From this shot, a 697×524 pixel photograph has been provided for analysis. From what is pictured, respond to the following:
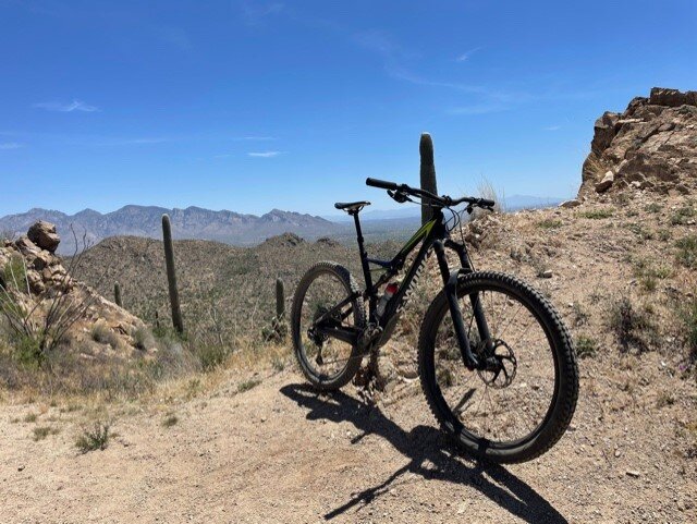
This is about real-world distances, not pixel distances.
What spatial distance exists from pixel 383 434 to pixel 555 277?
2.82m

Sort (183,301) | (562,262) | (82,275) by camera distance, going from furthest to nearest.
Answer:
(82,275), (183,301), (562,262)

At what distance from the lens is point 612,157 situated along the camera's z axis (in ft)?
32.0

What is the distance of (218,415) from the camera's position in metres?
4.70

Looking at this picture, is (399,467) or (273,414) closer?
(399,467)

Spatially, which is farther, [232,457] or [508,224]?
[508,224]

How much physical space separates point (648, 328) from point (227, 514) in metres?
3.48

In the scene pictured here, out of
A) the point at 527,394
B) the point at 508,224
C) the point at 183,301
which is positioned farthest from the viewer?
the point at 183,301

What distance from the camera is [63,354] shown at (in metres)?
8.95

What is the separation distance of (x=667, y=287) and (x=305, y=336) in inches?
153

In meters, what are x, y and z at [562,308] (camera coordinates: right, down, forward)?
(1.99, 0.44, 4.80)

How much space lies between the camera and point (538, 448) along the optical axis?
2.93m

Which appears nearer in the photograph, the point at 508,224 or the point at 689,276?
the point at 689,276

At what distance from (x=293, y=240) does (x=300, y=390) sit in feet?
153

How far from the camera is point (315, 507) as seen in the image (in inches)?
124

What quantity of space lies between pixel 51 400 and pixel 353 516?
4.24 meters

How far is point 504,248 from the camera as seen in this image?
6348 mm

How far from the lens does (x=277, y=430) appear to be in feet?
13.7

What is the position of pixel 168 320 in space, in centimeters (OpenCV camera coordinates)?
(-754, 246, 2158)

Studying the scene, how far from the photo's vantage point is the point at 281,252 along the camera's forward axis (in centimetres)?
4644

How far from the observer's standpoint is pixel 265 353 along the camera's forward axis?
6348mm

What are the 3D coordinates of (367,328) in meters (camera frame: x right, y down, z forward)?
(0.15, 0.52, 4.05)

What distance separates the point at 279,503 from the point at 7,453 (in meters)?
2.68
